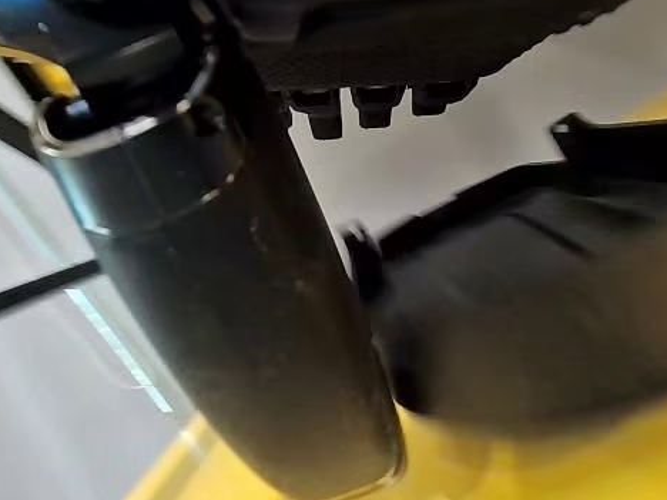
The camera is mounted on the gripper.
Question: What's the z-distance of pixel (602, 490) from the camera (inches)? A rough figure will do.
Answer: 4 inches

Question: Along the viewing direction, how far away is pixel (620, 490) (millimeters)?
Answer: 98 millimeters

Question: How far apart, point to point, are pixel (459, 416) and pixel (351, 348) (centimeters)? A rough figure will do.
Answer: 6 centimeters

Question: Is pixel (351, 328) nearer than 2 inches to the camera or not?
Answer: no

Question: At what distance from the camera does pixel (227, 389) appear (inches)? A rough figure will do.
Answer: 3 inches

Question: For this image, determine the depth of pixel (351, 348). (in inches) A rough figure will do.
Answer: 3 inches

